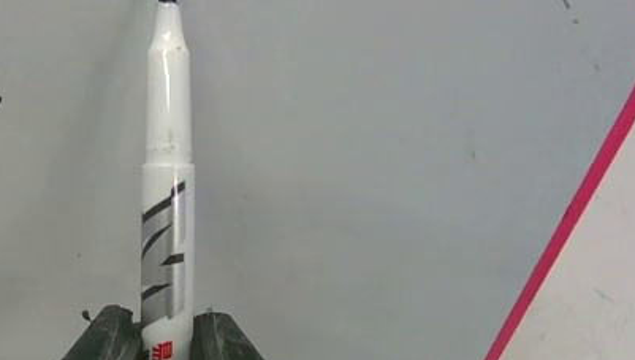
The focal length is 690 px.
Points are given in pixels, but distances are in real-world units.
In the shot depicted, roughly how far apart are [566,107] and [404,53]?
53mm

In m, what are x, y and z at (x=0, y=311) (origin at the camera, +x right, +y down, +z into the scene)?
(-0.082, 0.034, 0.165)

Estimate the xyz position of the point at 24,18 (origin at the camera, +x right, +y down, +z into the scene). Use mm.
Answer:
(-55, -31, 125)

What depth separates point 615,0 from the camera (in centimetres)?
17.8

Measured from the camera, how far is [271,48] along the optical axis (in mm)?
150

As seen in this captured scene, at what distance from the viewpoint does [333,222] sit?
0.620ft

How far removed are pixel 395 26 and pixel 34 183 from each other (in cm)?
8.7

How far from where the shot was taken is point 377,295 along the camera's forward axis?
0.216 metres

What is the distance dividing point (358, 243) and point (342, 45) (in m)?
0.063

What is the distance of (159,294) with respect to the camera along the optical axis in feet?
0.390

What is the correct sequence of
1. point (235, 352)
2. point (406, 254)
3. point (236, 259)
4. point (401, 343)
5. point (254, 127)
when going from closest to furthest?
point (235, 352)
point (254, 127)
point (236, 259)
point (406, 254)
point (401, 343)

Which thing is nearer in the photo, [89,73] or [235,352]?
[235,352]

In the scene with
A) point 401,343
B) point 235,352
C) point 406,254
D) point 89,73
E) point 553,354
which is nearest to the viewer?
point 235,352

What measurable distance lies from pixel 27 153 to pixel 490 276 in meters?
0.150

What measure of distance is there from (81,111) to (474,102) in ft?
0.314

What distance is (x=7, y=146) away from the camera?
139mm

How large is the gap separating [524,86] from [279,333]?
0.096 m

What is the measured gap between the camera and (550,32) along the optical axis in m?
0.177

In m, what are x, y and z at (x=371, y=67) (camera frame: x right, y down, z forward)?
(0.011, -0.025, 0.163)

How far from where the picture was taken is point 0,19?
12.3 centimetres

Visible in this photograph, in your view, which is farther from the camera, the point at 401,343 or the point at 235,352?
the point at 401,343

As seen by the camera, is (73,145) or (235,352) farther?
(73,145)

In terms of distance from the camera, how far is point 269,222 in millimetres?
180
